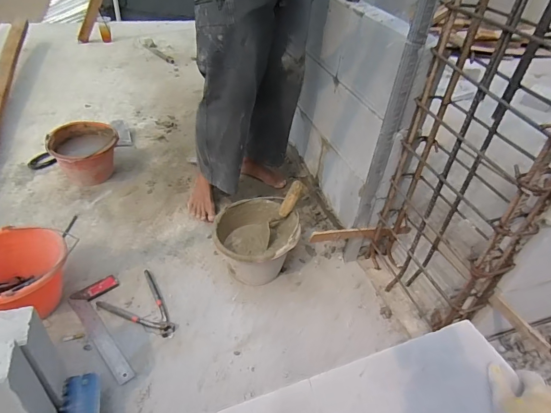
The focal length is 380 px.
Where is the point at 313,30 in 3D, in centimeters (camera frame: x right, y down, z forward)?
(11.9, -55.1, 119.5)

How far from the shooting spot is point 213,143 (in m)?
1.102

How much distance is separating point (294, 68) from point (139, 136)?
81.1cm

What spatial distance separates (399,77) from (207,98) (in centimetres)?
48.7

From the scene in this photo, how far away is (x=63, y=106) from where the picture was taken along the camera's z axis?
169.9 cm

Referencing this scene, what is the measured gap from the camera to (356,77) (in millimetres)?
1049

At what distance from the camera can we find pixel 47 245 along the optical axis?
102.6 centimetres

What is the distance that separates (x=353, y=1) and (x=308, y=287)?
0.809 meters

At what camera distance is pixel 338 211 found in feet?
4.089

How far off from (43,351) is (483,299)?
34.63 inches

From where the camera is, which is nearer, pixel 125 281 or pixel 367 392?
pixel 367 392

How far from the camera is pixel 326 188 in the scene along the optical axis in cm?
129.9

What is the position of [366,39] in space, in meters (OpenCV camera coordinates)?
(0.232, -0.427, 0.981)

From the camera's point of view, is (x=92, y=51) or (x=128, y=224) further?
(x=92, y=51)

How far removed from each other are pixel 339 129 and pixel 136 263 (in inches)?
28.45

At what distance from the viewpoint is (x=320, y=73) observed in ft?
4.023

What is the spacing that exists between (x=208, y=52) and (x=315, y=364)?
0.818 meters

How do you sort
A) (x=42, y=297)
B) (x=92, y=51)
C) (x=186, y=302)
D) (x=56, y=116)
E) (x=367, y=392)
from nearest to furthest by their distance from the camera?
(x=367, y=392), (x=42, y=297), (x=186, y=302), (x=56, y=116), (x=92, y=51)

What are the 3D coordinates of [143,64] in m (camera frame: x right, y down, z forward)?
(-0.763, -0.819, 2.163)

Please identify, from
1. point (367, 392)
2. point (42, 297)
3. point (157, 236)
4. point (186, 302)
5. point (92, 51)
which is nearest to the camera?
point (367, 392)

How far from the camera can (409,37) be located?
0.797 m

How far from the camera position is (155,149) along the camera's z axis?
1545 mm

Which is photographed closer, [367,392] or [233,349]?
[367,392]
